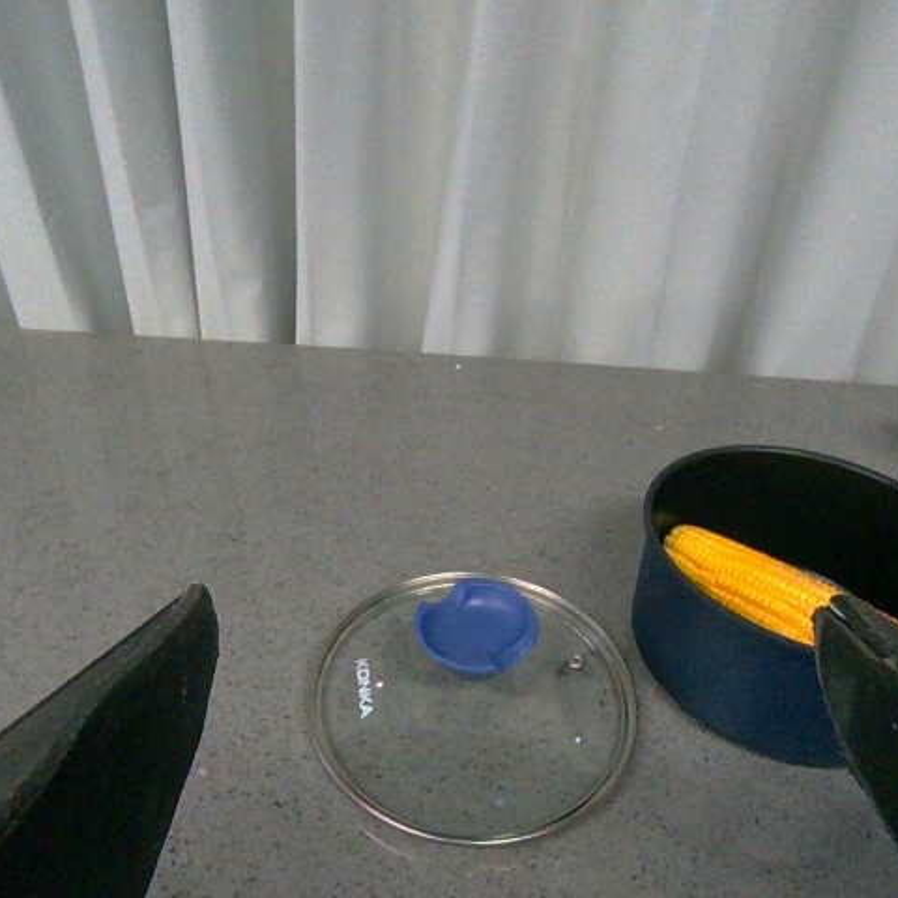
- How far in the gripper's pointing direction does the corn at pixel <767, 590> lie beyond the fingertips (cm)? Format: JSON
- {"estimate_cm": 20.8}
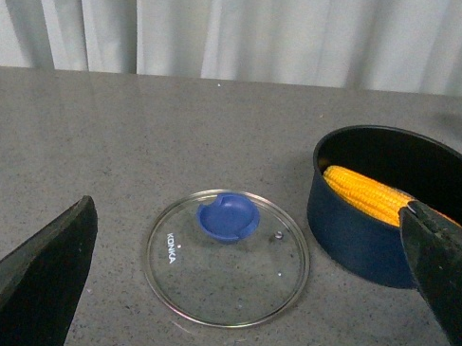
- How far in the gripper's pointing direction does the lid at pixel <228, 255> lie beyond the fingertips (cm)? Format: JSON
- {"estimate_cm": 19.3}
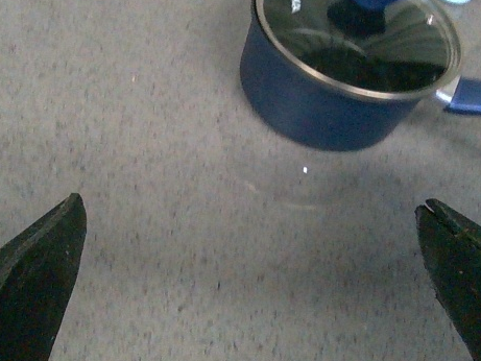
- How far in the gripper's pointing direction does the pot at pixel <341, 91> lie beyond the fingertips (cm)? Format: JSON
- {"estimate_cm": 17.8}
